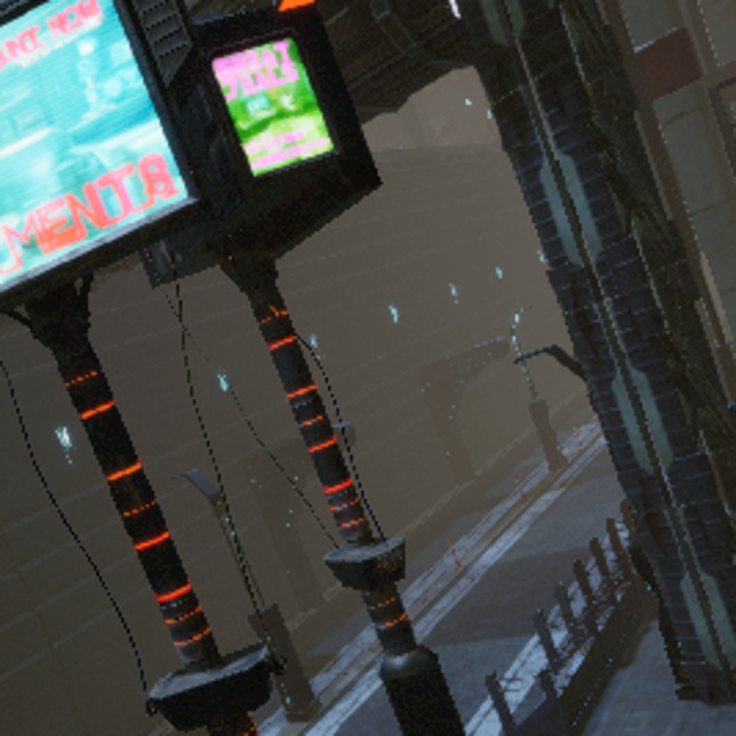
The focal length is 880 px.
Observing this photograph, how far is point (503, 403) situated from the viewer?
140 feet

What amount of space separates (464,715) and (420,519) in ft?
55.8

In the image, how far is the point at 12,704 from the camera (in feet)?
54.5

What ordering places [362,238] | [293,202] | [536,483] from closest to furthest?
[293,202]
[536,483]
[362,238]

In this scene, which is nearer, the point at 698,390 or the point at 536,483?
the point at 698,390

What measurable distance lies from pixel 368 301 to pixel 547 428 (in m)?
8.11

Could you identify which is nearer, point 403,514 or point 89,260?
point 89,260

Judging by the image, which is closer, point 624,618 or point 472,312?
point 624,618

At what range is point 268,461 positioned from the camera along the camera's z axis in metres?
24.9

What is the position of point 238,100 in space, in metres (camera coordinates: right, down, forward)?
(-0.99, -1.87, 6.70)

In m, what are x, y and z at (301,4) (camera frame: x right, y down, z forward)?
(-0.57, -2.61, 7.06)

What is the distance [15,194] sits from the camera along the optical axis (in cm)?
521

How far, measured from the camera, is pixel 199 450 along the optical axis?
2410 cm

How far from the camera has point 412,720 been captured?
7846 mm

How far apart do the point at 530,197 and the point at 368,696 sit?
33.4 feet

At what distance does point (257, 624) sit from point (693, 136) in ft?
45.4

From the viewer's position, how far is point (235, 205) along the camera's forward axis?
6795 millimetres

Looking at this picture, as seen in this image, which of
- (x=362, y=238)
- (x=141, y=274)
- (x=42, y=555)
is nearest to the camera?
(x=42, y=555)

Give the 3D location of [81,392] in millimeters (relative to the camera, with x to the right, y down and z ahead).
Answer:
(-1933, 167, 5736)

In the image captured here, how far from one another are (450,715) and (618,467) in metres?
6.53

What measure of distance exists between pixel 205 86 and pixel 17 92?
1668 mm

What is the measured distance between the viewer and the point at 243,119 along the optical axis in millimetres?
6697

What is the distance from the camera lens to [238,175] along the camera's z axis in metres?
6.61
